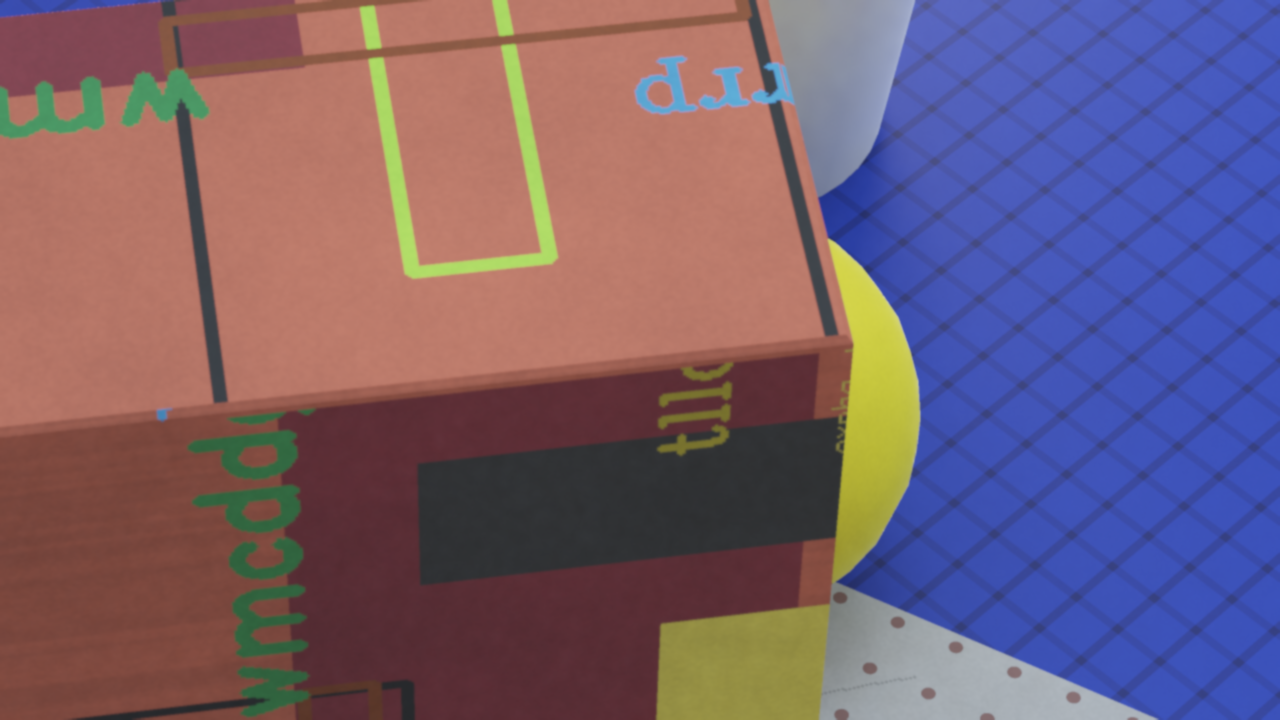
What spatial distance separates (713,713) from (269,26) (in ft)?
0.33

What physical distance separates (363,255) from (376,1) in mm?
39

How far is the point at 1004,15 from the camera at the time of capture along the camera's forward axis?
82.0cm

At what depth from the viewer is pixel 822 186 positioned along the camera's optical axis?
31.02 inches

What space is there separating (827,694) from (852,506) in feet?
0.14

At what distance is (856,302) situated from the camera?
2.288 feet

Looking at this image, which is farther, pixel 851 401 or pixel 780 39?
pixel 780 39

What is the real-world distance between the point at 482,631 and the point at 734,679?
0.112 ft

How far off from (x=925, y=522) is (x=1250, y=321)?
0.07 m

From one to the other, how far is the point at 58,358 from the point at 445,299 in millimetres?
43

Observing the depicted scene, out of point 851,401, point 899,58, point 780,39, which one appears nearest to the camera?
point 851,401

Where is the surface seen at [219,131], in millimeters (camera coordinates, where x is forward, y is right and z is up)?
(515, -48, 26)

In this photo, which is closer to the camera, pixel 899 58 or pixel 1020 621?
pixel 1020 621

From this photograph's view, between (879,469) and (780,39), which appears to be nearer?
(879,469)

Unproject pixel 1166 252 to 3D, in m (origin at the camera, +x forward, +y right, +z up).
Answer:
(0.784, 0.091, 0.019)

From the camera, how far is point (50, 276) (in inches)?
19.71

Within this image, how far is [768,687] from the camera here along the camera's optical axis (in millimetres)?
546

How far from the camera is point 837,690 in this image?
72.2 centimetres

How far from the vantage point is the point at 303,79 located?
52.1 centimetres

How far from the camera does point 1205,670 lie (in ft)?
2.39

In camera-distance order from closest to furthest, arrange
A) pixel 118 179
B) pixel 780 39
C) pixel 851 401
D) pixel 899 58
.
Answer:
pixel 118 179, pixel 851 401, pixel 780 39, pixel 899 58

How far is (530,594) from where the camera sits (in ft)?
1.72

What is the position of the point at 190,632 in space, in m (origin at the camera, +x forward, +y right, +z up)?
(0.519, -0.051, -0.031)
